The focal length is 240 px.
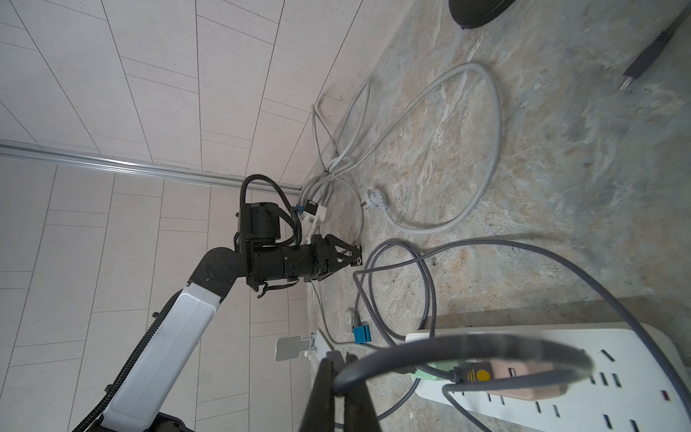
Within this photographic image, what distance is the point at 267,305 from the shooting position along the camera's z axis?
2.549 ft

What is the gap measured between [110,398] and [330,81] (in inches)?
24.28

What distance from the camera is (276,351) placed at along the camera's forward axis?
0.61 m

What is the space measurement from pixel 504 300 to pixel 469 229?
0.08 metres

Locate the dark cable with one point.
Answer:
(467, 340)

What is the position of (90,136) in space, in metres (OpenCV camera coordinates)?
(-0.618, -0.219, 0.612)

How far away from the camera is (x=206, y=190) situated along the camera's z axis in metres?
0.80

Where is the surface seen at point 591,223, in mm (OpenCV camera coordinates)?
(211, -4, 198)

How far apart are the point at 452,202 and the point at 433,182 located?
4.3 centimetres

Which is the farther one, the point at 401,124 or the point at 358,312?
the point at 358,312

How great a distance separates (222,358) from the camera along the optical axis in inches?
27.21

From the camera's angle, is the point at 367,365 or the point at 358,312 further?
the point at 358,312

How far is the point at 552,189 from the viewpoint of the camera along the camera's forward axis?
0.728ft

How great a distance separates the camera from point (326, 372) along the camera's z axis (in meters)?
0.08

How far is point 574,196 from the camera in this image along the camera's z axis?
0.681ft

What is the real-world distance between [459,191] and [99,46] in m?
0.64

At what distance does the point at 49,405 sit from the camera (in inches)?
21.20

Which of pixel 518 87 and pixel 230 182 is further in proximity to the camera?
pixel 230 182
